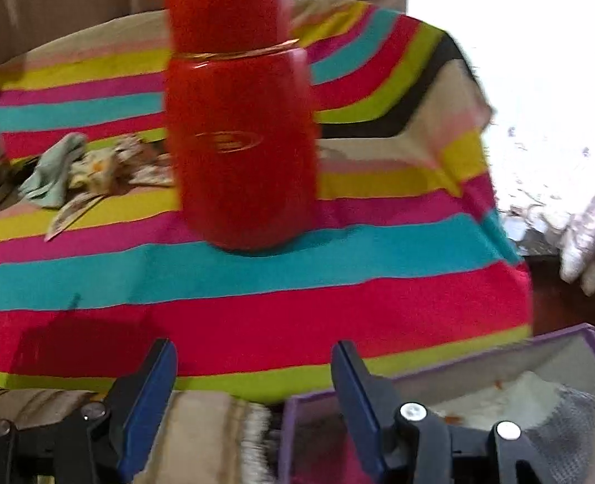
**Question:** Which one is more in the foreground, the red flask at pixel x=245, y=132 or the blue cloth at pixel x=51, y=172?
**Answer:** red flask

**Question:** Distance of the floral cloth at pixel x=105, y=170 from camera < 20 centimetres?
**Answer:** No.

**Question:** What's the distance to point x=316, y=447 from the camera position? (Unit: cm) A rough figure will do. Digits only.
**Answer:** 19

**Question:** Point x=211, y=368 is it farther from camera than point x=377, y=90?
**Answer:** No.

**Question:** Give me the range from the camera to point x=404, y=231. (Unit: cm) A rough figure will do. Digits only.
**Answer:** 33

